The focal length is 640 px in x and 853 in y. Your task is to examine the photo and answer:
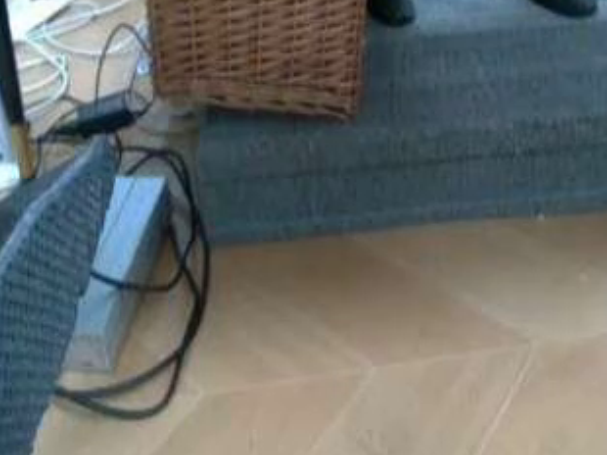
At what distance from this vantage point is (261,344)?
0.792 meters

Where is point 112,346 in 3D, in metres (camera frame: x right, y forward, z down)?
(-0.231, 0.779, 0.106)

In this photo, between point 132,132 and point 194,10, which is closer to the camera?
point 194,10

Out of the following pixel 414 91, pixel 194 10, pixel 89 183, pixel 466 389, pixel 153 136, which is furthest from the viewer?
pixel 153 136

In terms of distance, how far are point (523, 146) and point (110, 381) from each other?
0.589 meters

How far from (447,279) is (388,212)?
0.116 meters

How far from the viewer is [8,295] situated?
0.280ft

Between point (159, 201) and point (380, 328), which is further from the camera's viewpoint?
point (159, 201)

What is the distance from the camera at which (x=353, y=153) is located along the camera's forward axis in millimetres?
862

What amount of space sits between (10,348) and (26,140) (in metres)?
1.017

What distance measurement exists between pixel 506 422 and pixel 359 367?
17.0 cm

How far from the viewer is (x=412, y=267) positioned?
86.0 cm

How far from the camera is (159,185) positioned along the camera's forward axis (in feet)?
3.051

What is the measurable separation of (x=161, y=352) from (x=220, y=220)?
0.559 feet

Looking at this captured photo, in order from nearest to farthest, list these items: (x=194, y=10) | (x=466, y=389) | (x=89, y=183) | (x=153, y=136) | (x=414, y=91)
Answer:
(x=89, y=183), (x=466, y=389), (x=194, y=10), (x=414, y=91), (x=153, y=136)

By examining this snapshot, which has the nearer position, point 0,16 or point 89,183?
point 89,183

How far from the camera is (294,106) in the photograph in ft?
2.920

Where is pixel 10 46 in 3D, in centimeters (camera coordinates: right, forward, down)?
(-43.1, 91.7, -20.0)

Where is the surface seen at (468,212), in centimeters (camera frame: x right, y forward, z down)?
(24.0, 91.0, -1.8)

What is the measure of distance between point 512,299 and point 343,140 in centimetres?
27.0

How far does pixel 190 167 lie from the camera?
1044 millimetres

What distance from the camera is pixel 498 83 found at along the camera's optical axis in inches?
36.84

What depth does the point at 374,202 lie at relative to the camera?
35.30 inches
